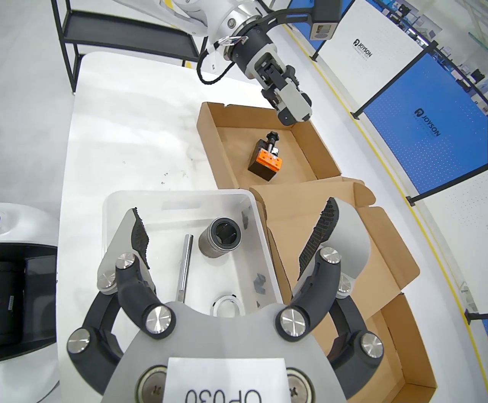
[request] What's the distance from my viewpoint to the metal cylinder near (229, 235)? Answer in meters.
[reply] Depth: 0.288 m.
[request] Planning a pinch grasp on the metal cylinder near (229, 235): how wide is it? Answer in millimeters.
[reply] It's about 48 mm across.
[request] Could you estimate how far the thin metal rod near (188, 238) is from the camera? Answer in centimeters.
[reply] Maybe 31.1 cm.
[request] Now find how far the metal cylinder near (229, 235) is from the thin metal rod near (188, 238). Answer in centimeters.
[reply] They're about 7.2 cm apart.
